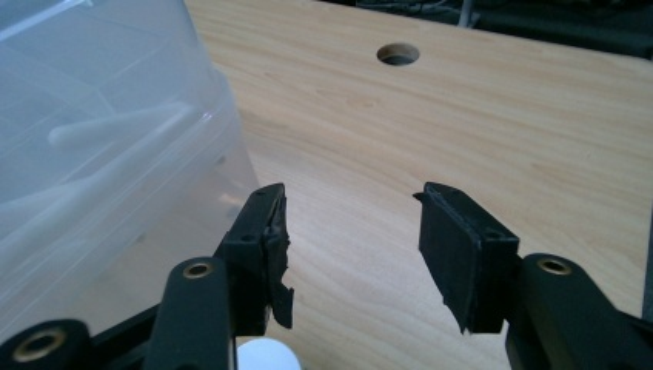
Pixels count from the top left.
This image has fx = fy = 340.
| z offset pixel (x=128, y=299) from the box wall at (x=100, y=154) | 9 cm |
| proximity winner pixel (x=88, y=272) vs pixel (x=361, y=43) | pixel (x=88, y=272) |
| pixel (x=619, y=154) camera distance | 27 cm |
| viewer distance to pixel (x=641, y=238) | 23 cm |
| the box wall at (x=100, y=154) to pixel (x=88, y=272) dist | 5 cm |
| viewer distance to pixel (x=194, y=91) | 17 cm |
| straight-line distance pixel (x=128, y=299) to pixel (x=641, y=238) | 36 cm |
